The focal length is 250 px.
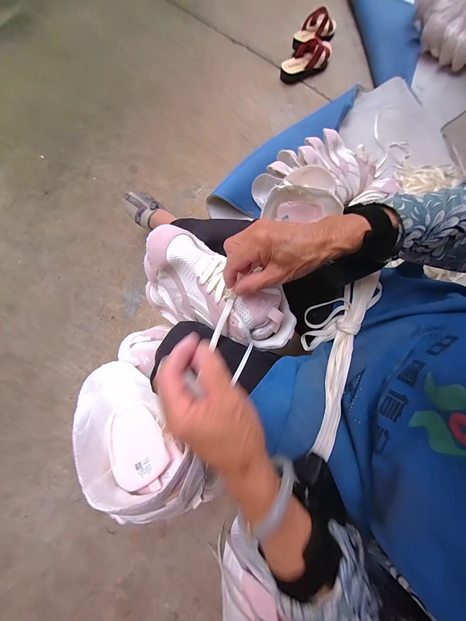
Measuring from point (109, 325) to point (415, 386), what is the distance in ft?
2.334

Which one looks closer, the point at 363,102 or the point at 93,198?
the point at 93,198

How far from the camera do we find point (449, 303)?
1.085 feet

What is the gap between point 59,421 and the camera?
0.663 m

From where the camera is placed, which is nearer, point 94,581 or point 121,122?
point 94,581

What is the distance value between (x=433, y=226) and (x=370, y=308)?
0.134 m

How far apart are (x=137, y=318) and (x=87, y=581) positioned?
0.635 metres

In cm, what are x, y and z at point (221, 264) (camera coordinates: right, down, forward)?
(-1.5, -6.2, 33.3)

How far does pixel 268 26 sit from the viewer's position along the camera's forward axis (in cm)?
105.3

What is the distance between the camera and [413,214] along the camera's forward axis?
9.64 inches

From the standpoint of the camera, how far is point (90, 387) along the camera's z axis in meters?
0.392

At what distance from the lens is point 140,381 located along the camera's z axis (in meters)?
0.393

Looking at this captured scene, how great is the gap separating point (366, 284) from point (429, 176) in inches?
31.01

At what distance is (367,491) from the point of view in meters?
0.275

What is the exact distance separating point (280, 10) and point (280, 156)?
964 millimetres

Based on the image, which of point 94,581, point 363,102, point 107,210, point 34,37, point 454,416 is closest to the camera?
point 454,416

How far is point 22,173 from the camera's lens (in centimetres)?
82.7

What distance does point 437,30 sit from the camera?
0.953 meters

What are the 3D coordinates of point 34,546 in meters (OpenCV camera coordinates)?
(-0.468, 0.555, 0.588)

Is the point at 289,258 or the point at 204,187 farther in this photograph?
the point at 204,187

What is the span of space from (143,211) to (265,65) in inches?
34.29

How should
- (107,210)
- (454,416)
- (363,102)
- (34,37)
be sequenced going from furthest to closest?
(34,37)
(363,102)
(107,210)
(454,416)

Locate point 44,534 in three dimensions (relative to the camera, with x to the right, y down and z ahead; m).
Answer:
(-0.448, 0.532, 0.595)
